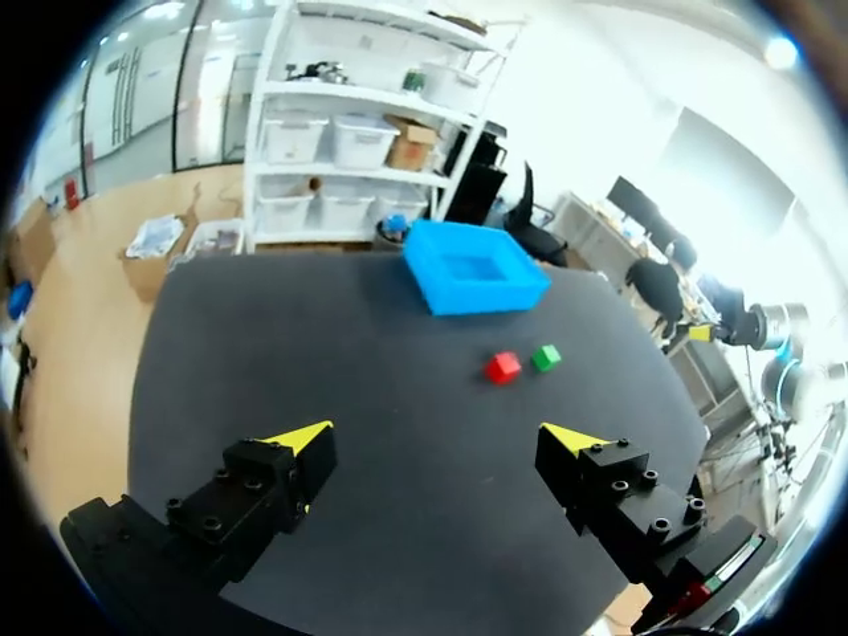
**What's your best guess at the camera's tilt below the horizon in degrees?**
43

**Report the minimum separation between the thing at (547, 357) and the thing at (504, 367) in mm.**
65

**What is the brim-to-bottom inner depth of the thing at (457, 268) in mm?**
67

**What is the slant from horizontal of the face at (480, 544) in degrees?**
0

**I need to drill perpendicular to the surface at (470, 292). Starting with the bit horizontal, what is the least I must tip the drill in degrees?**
0

